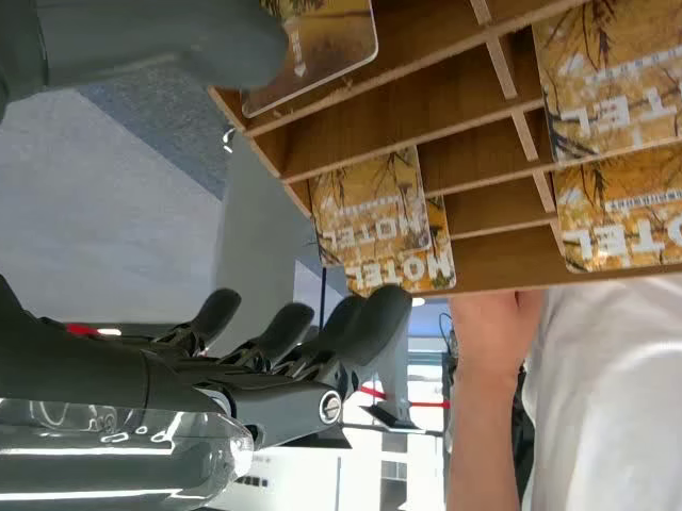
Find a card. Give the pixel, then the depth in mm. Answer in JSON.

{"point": [388, 218], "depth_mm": 203}

